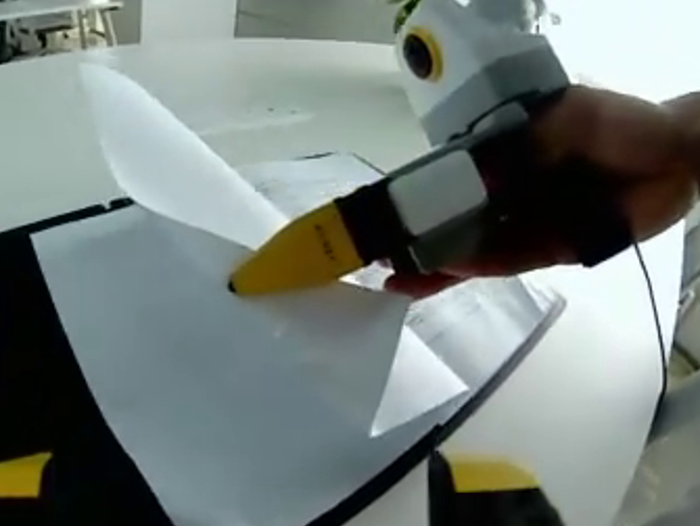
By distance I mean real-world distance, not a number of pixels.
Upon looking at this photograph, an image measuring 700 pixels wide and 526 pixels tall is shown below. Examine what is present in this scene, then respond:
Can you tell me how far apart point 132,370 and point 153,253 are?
110mm

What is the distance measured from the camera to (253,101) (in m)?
0.645

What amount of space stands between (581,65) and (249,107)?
2.216 m

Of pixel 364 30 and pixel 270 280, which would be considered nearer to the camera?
pixel 270 280

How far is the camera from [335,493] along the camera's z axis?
7.90 inches

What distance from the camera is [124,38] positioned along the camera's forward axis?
2421mm

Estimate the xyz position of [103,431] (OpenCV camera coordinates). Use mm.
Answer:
(-122, 89, 189)

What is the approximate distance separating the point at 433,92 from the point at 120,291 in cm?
23.1

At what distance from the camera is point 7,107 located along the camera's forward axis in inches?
18.98

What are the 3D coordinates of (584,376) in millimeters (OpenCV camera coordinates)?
(198, 90, 319)

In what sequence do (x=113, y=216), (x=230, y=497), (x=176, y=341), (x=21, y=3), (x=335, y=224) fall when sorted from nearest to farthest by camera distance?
(x=335, y=224), (x=230, y=497), (x=176, y=341), (x=113, y=216), (x=21, y=3)

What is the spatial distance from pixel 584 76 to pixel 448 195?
2507 mm

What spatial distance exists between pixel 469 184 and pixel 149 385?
0.631 feet

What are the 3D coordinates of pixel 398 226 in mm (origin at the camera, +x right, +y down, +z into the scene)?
(17, -13, 158)

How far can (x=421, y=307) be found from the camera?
31.9 centimetres

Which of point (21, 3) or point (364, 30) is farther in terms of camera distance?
point (364, 30)

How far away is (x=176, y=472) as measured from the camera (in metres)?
0.185

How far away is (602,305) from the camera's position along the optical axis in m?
0.412

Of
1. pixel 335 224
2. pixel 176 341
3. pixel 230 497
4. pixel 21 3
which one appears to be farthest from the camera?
pixel 21 3

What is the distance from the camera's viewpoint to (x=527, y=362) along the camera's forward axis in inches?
12.50

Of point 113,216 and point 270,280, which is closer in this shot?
point 270,280

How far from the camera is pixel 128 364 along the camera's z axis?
22.6 cm

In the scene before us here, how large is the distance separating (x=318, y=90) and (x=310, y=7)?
8.876ft
